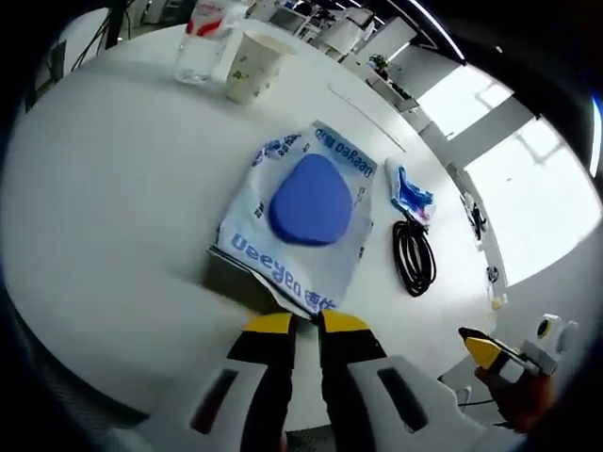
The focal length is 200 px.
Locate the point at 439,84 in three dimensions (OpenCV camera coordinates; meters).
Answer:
(2.919, -3.111, 2.829)

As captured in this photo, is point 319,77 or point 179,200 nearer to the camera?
point 179,200

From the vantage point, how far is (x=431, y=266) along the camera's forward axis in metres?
0.296

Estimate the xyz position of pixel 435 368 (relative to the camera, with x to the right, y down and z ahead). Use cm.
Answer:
(20.0, 22.5, 19.9)

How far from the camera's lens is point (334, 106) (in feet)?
1.124

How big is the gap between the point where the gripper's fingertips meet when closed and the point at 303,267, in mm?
29

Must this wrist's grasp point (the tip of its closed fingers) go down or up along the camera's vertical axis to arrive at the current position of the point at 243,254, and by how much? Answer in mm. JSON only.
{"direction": "up", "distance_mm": 34}

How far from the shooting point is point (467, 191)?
187.5 cm

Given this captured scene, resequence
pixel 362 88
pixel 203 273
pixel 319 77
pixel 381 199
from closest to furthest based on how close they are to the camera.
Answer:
pixel 203 273 < pixel 381 199 < pixel 319 77 < pixel 362 88

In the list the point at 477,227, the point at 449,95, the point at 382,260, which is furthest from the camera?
the point at 449,95

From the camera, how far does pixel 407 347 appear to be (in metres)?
0.182

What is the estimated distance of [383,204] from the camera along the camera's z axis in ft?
0.894

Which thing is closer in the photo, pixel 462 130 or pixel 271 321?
pixel 271 321

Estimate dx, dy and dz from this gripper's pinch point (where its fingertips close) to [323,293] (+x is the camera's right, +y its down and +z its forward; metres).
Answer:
(0.015, 0.002, 0.021)

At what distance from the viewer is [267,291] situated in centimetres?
12.8

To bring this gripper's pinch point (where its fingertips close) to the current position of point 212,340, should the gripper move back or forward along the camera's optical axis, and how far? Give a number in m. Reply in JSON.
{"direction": "back", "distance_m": 0.031}

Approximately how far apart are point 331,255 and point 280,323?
8.7 centimetres

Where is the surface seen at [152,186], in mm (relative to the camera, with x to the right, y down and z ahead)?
(-109, -27, 106)

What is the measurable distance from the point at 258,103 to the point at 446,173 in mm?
1315

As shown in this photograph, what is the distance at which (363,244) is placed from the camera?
191 mm

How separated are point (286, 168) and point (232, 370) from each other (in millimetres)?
165

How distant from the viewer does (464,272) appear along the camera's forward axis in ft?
1.506

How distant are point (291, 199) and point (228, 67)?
0.254 meters

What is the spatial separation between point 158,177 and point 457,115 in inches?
161.40

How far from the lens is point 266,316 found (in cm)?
9.8

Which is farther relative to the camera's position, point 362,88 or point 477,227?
point 477,227

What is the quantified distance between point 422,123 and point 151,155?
407.9cm
